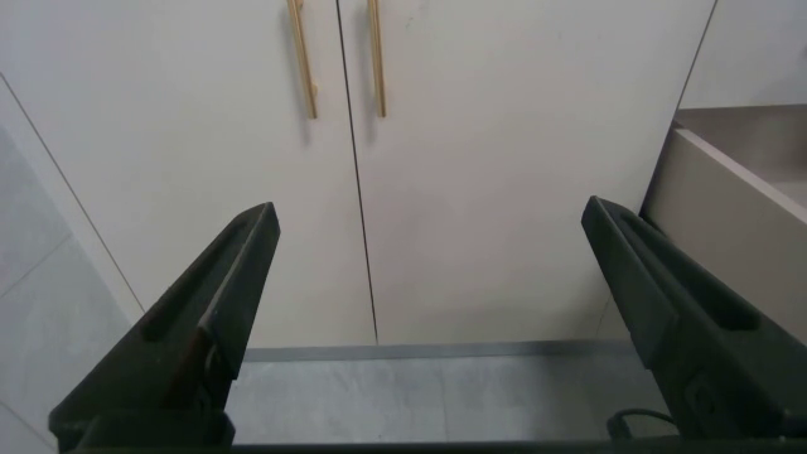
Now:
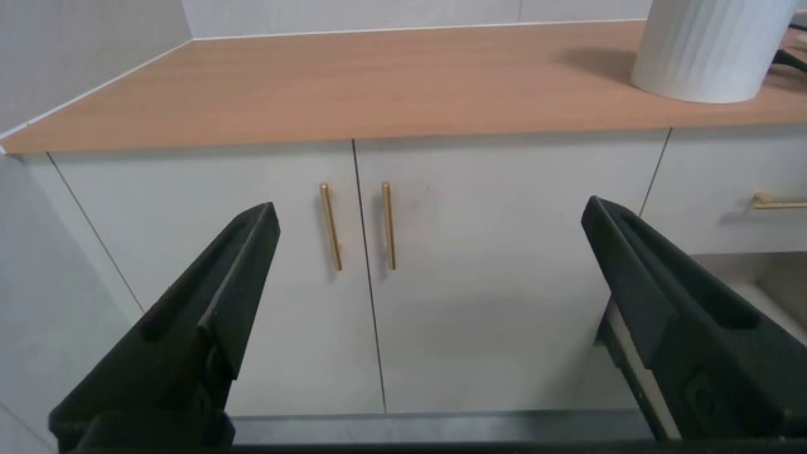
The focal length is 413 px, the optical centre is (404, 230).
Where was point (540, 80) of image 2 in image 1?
out of view
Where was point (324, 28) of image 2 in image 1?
out of view
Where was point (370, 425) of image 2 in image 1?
[360, 366]
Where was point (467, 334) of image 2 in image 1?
[474, 231]
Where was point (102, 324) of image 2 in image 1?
[23, 201]
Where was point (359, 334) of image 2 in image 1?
[344, 230]
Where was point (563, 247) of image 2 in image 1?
[594, 95]
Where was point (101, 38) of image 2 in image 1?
out of view
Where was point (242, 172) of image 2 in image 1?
out of view
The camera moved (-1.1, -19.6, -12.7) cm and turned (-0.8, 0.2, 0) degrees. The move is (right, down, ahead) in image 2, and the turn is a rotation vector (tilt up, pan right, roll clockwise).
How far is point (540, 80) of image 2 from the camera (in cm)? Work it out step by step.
In image 1: out of view, so can't triangulate
Depth: about 60.6 cm
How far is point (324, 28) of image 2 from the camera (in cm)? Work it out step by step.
In image 1: out of view, so can't triangulate
Depth: about 94.7 cm
